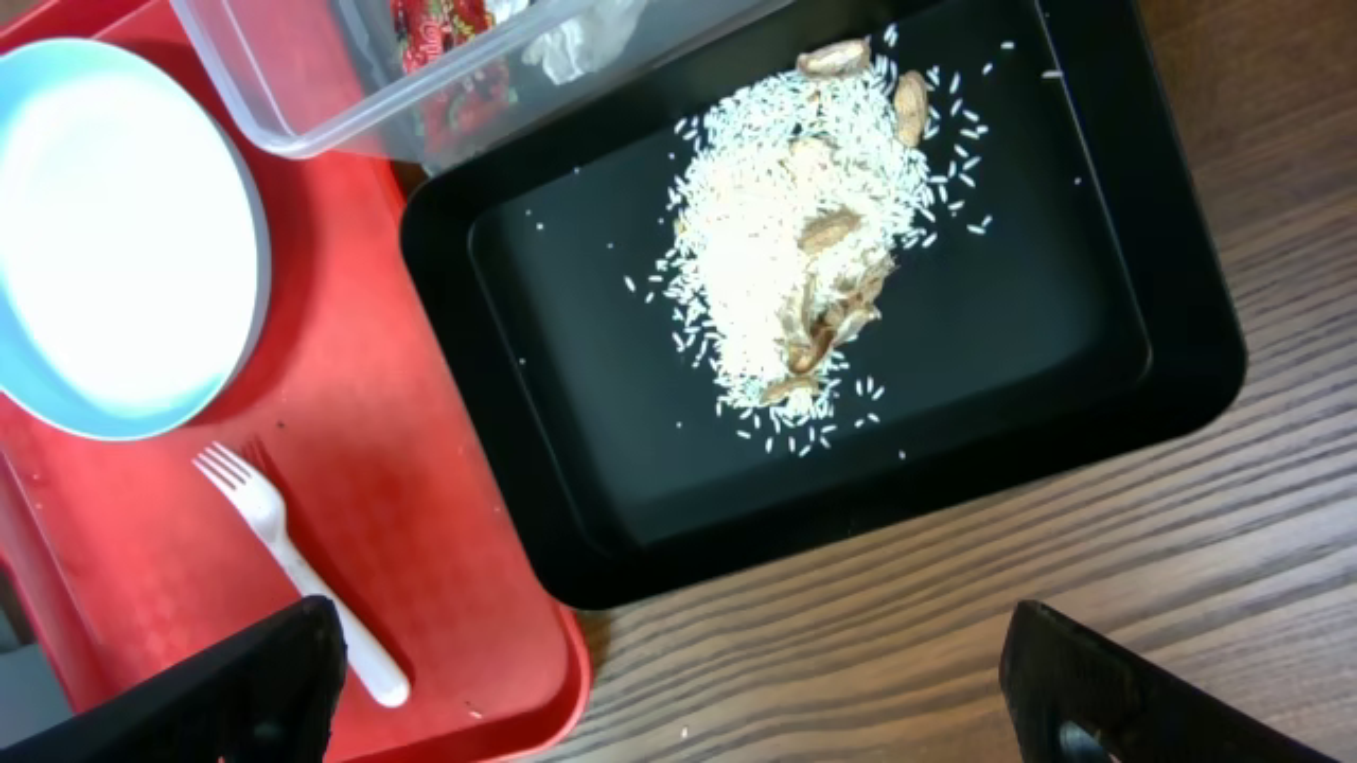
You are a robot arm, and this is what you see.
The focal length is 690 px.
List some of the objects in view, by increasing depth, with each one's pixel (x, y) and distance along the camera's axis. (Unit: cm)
clear plastic container: [304, 79], 24.6 cm
crumpled white plastic: [590, 41], 24.8 cm
black rectangular tray: [1095, 321], 26.6 cm
white rice pile: [783, 151], 27.4 cm
light blue bowl: [136, 257], 33.5 cm
white plastic fork: [251, 492], 34.1 cm
red plastic tray: [126, 564], 36.9 cm

